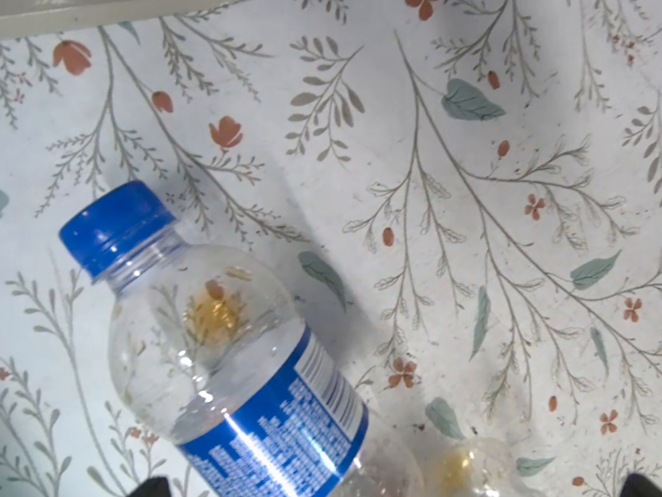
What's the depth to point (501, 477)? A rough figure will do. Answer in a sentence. In camera coordinates, point (501, 477) has a depth of 230 millimetres.
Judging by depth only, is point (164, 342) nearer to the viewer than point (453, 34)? yes
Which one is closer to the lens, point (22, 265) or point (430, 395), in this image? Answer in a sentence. Depth-wise, of point (22, 265) and point (430, 395), the nearer is point (22, 265).
